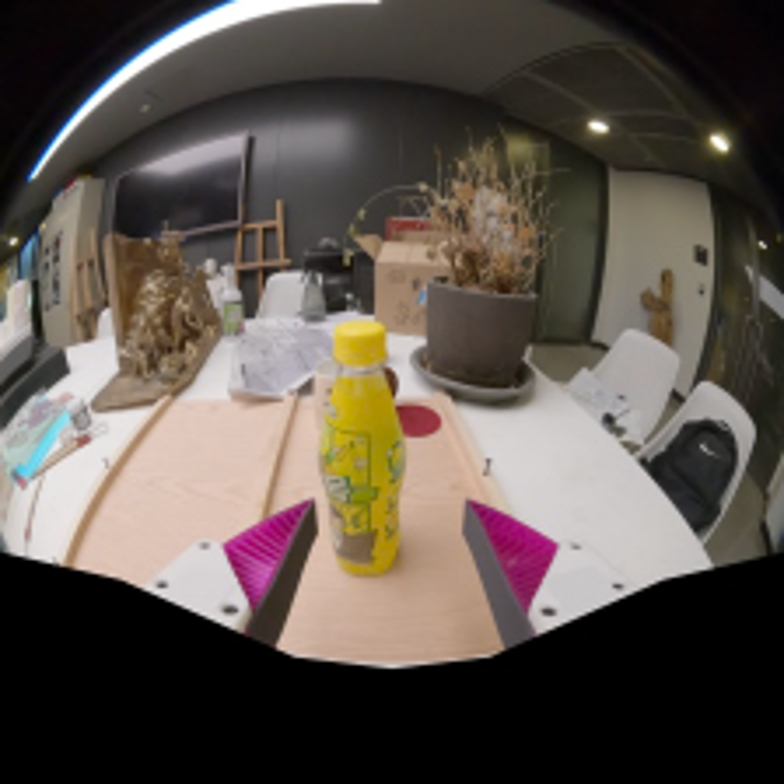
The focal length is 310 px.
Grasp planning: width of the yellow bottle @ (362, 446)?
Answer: about 5.4 cm
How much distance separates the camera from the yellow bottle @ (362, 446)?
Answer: about 18.3 cm
